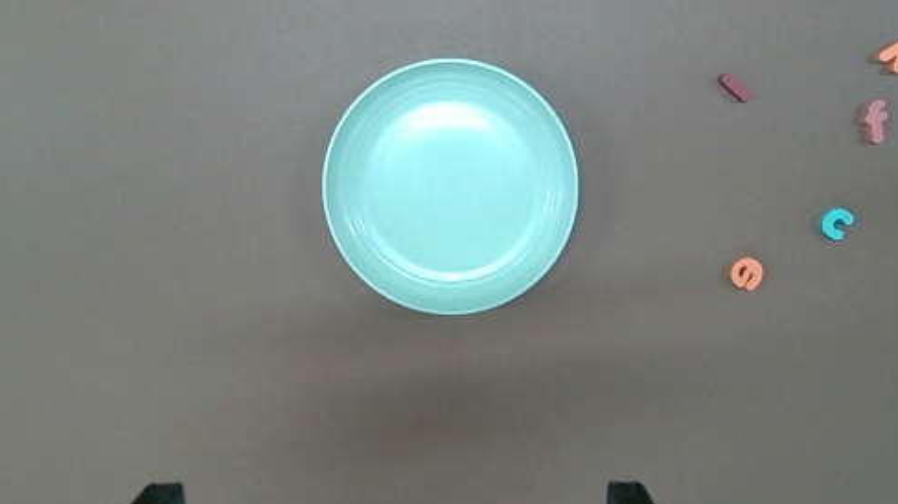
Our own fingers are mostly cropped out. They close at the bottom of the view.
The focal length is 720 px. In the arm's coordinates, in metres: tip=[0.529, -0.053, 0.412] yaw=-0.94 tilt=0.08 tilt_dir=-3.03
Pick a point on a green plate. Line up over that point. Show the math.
Green plate: at (451, 164)
Going straight down, the gripper lands at: (452, 224)
Gap right in the picture ≈ 0.001 m
Gap up in the picture ≈ 0.047 m
Picture right, in the arm's axes = (cos(yaw), sin(yaw)) = (cos(-0.94), sin(-0.94)) = (0.590, -0.808)
Picture up, in the arm's axes = (-sin(yaw), cos(yaw)) = (0.808, 0.590)
Move = gap right × picture right + gap up × picture up = 0.001 × (0.590, -0.808) + 0.047 × (0.808, 0.590) = (0.039, 0.027) m
Goal = tip + move = (0.529, -0.053) + (0.039, 0.027) = (0.568, -0.026) m
Distance to move = √(0.039² + 0.027²) = 0.047 m
Lined up already (within 0.02 m)? 0.047 ≥ 0.02, so no
